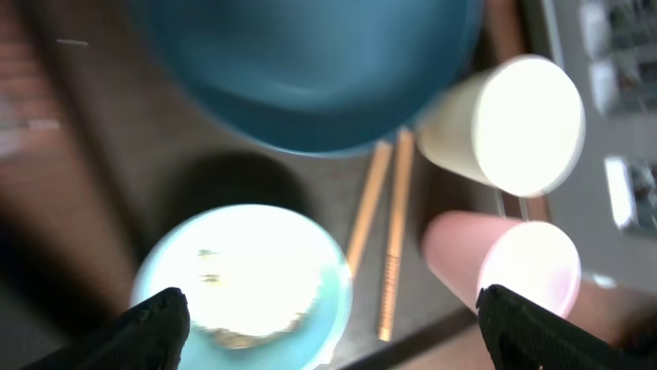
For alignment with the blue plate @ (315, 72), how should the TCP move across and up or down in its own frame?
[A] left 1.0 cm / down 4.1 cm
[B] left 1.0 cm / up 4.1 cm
B
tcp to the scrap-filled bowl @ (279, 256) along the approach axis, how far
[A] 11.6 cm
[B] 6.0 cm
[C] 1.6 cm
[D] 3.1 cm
A
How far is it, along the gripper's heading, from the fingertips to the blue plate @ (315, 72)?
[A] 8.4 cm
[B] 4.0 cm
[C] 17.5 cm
C
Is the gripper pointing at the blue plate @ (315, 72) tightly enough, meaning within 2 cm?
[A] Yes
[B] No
B
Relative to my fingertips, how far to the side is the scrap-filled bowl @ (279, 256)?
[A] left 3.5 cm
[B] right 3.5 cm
A
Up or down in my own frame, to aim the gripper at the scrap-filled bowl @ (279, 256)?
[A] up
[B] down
B
